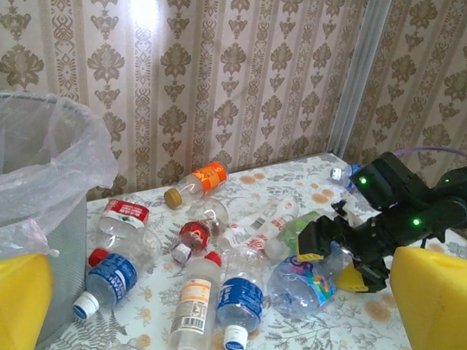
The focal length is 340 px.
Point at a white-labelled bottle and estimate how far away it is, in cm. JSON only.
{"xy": [193, 324], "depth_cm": 43.5}
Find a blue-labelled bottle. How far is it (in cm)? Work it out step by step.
Pixel: (240, 296)
Edges: (220, 295), (262, 301)
Apparent span = √((262 - 220)² + (301 - 295)²) = 42 px
True span ≈ 6.0 cm
Depth = focal length × true span / apparent span = 340 × 6.0 / 42 = 48.6 cm
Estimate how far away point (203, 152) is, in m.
0.84
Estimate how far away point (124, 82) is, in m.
0.66
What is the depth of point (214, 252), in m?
0.59
